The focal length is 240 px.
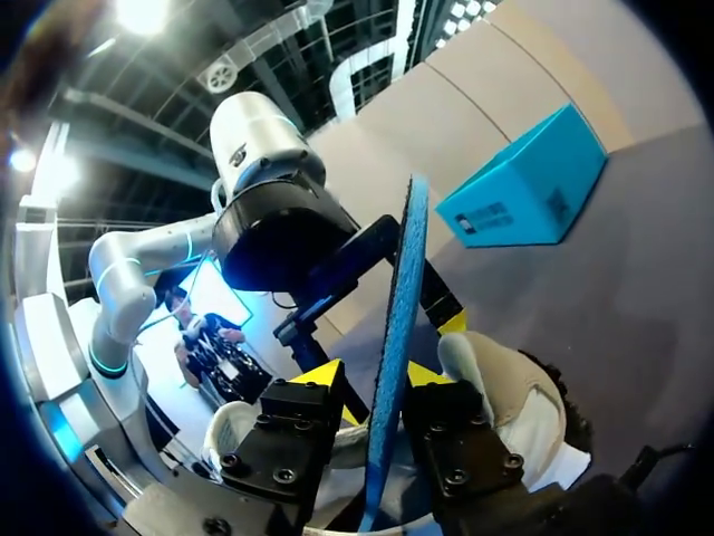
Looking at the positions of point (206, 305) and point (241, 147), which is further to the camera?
point (206, 305)

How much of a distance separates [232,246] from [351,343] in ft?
2.100

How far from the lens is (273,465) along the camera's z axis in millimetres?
46

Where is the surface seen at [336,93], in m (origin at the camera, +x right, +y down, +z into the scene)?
(-0.889, -4.395, 4.399)

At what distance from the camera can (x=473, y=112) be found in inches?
56.38

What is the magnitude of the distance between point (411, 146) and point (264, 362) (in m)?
2.132

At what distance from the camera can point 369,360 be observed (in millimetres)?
481

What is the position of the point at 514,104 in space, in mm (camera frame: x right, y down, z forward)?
(1145, -1376, 1260)

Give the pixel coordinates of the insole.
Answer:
(399, 290)

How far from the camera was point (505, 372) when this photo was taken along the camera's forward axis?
0.075 metres

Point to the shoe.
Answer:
(502, 391)

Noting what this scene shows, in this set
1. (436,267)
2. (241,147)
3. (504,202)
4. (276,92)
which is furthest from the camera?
(276,92)

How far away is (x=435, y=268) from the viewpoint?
68.8 centimetres

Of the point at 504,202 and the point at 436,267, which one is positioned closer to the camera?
the point at 504,202

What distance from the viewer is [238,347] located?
1.451 m

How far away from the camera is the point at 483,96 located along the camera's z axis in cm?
133.9

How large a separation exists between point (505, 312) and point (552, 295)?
6.9 cm

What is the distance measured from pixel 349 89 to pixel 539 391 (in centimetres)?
620.9

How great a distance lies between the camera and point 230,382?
1278mm
